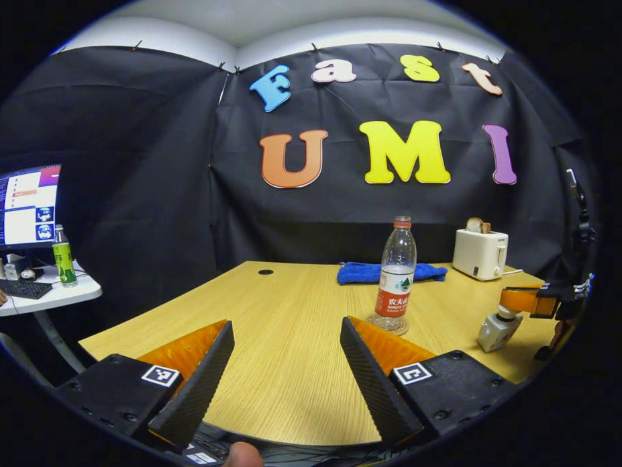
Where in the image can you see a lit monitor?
(22,205)

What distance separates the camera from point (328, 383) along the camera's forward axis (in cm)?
20.3

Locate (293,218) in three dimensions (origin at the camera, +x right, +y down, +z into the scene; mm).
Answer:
(-66, -67, 816)

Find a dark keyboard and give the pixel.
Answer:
(22, 289)

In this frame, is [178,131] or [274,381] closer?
[274,381]

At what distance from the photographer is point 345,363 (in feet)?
0.800

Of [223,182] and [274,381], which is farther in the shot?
[223,182]

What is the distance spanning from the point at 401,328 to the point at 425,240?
518 millimetres

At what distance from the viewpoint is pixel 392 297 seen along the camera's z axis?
32.6 cm

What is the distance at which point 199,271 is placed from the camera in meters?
0.836

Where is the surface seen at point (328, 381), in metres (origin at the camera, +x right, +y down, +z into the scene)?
(0.027, 0.207, 0.205)

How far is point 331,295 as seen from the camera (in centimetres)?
49.8

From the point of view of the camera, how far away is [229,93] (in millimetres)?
895

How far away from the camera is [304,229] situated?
0.819m

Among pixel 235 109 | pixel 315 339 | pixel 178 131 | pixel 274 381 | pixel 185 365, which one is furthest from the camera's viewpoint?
pixel 235 109

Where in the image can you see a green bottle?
[63, 256]

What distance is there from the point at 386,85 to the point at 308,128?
17.85 inches

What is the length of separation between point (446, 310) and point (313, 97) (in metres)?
1.022

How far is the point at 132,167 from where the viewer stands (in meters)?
0.573

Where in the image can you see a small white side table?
[63, 297]

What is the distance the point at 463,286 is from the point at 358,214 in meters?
0.458
